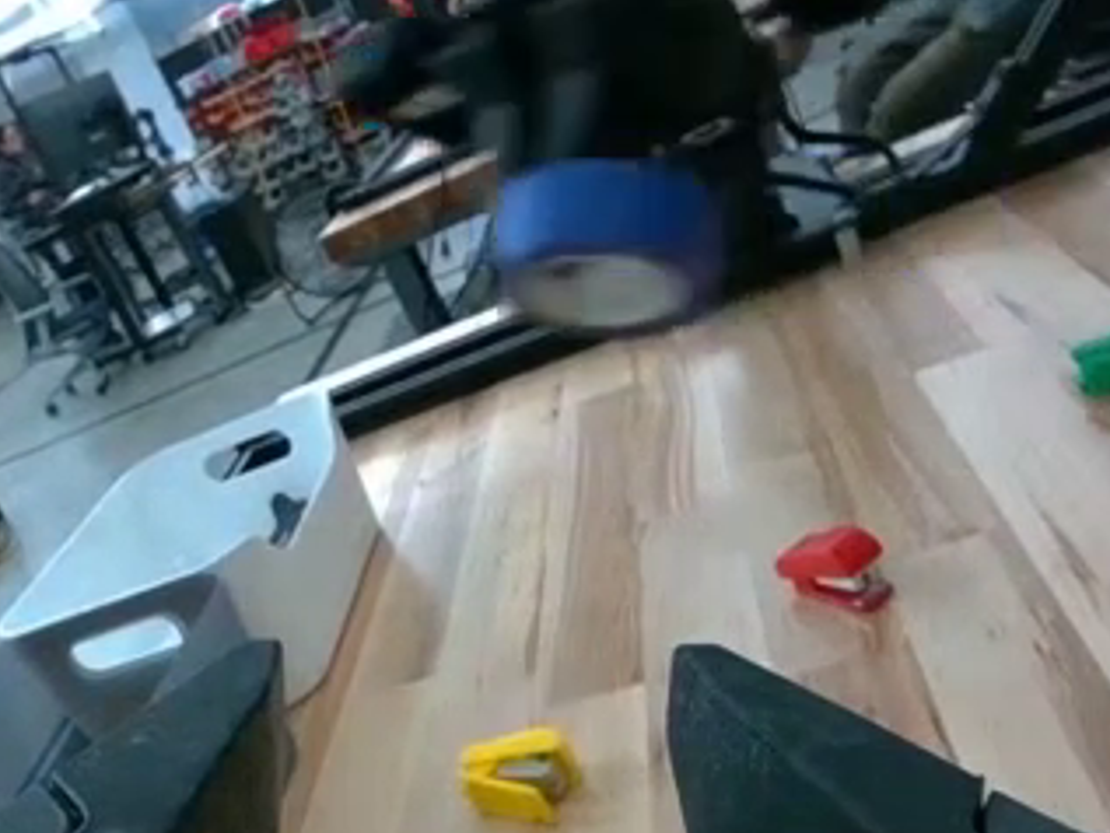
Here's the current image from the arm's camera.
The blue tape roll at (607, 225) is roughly 0.064 meters across.
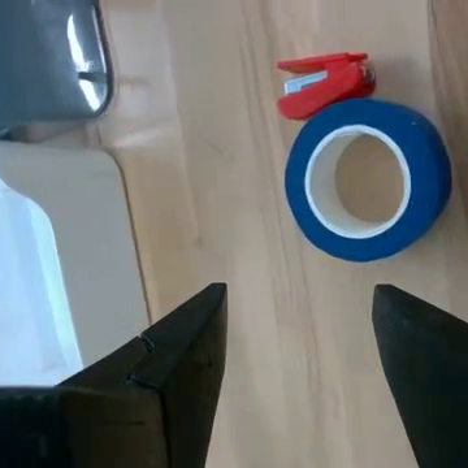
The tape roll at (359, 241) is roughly 0.062 meters across.
